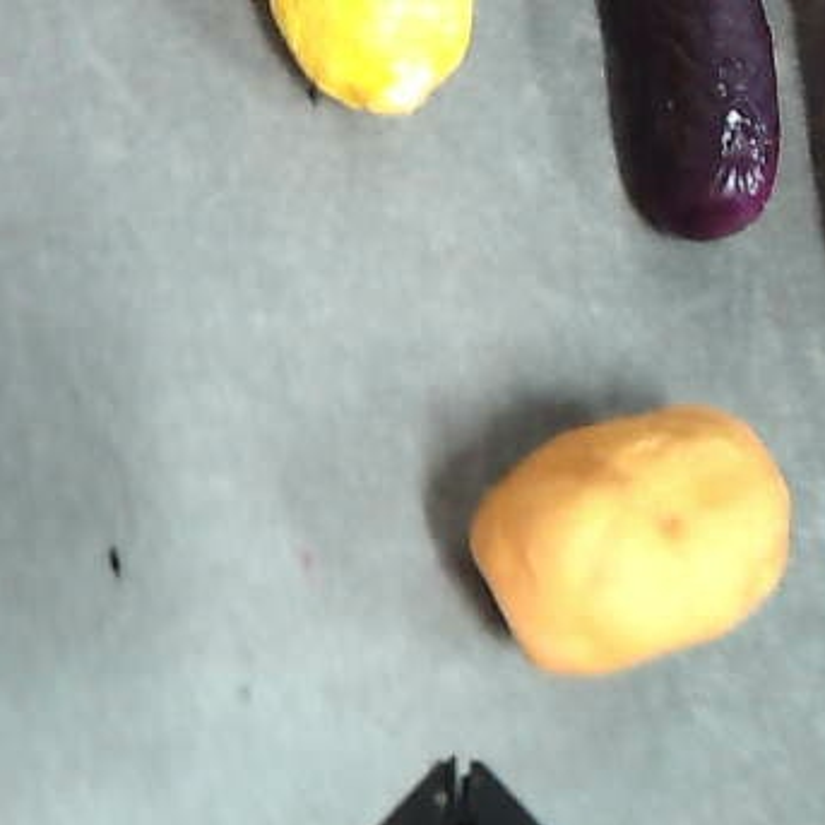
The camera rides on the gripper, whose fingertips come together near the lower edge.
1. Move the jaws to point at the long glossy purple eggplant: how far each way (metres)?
Right by 0.063 m, up by 0.099 m
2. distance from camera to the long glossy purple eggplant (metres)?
About 0.299 m
